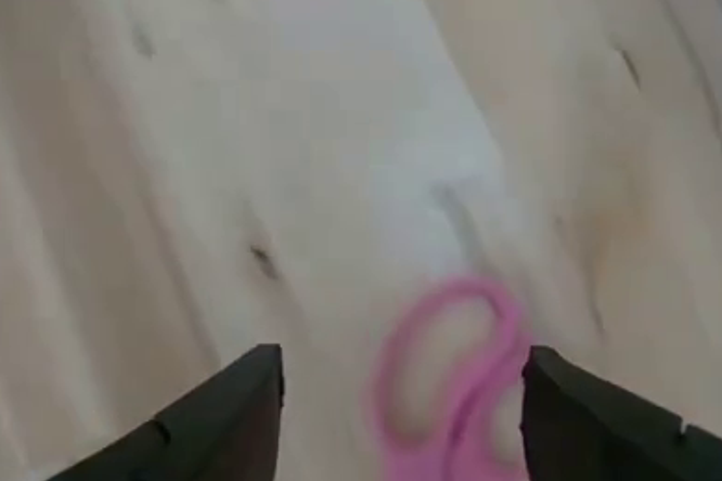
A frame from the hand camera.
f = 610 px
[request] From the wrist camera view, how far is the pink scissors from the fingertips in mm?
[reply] Approx. 67 mm
